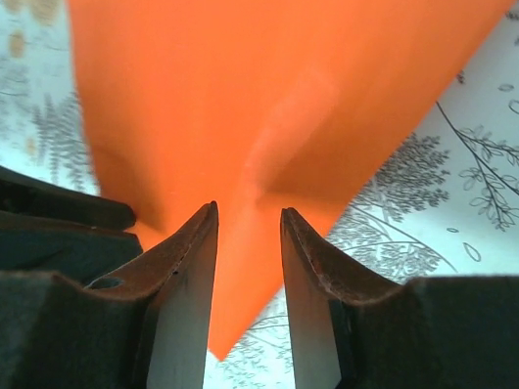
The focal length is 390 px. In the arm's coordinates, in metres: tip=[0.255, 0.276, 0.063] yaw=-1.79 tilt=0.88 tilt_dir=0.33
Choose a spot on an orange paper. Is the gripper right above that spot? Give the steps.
Orange paper: pixel (256, 68)
Where the gripper would land: (296, 194)
Offset right in the picture ≈ -0.022 m
Offset up in the picture ≈ 0.060 m
Picture right, in the arm's axes = (cos(yaw), sin(yaw)) = (cos(-1.79), sin(-1.79)) = (-0.217, -0.976)
Picture up, in the arm's axes = (-sin(yaw), cos(yaw)) = (0.976, -0.217)
Move = offset right * picture right + offset up * picture up = -0.022 * (-0.217, -0.976) + 0.060 * (0.976, -0.217) = (0.063, 0.008) m
Target = tip + move = (0.255, 0.276) + (0.063, 0.008) = (0.318, 0.284) m
Length of the move = sqrt(0.063^2 + 0.008^2) = 0.064 m
Lined up (within 0.02 m)? 0.064 >= 0.02, so no
